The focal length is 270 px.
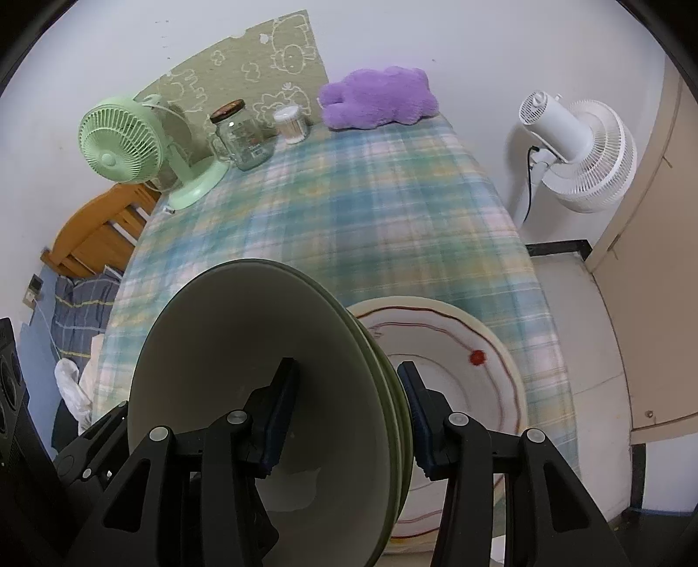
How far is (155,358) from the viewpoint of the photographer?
4.06 inches

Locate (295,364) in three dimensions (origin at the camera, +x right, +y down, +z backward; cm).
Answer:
(-2.2, 2.8, -11.1)

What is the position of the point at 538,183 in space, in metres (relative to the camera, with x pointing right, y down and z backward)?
(0.443, -0.265, -0.463)

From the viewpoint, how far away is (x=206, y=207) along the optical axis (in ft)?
1.474

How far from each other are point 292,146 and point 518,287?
1.565 feet

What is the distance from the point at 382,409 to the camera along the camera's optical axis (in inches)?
2.73

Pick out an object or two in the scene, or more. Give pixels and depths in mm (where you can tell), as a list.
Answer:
- plaid tablecloth (371, 210): 338 mm
- white floor fan (581, 148)

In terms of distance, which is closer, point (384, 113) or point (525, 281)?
point (525, 281)

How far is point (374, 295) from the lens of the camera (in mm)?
279

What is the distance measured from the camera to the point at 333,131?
0.472 m

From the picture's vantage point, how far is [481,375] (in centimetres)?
17.6

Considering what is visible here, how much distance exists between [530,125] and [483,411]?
517 millimetres

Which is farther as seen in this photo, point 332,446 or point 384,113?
point 384,113

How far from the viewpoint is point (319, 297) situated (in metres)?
0.089

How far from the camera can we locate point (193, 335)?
11.2 centimetres

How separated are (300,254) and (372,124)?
31.5 cm

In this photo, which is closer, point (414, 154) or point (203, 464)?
point (203, 464)

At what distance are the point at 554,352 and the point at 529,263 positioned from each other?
106 millimetres
